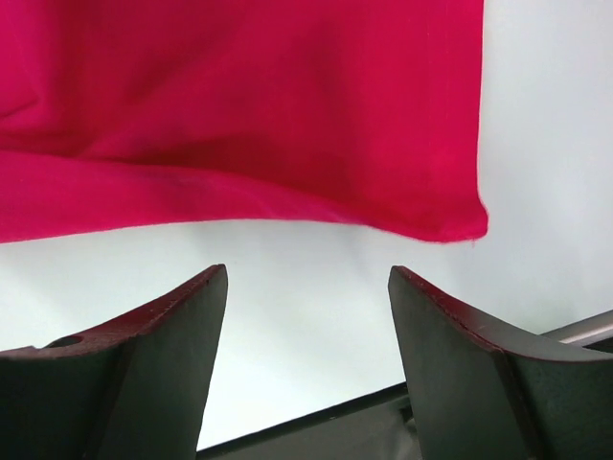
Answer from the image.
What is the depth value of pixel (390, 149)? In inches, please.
6.5 in or so.
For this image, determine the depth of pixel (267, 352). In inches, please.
That's 9.1 in.
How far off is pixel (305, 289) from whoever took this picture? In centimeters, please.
Roughly 20.7 cm.
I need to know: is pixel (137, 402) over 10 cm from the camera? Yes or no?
No.
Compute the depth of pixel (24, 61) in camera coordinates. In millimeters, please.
Roughly 143 mm.
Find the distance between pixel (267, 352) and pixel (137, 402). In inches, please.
About 6.3 in.
